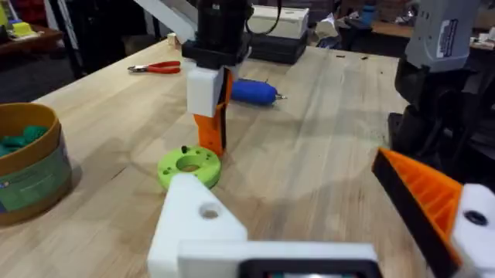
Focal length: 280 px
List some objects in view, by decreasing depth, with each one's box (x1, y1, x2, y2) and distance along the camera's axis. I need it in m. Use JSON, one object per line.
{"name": "yellow object", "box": [12, 22, 35, 37], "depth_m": 1.304}
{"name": "black box", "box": [249, 32, 308, 64], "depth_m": 0.781}
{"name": "white box", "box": [248, 5, 309, 39], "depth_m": 0.763}
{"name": "red pliers", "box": [128, 61, 180, 74], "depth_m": 0.747}
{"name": "blue glue gun", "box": [231, 79, 286, 106], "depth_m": 0.567}
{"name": "green object", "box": [158, 146, 221, 190], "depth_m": 0.404}
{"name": "green object", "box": [23, 126, 48, 144], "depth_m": 0.350}
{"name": "green object", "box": [1, 136, 28, 147], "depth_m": 0.345}
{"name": "brown bucket", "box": [0, 103, 71, 225], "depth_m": 0.319}
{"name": "green object", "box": [0, 144, 71, 213], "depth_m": 0.314}

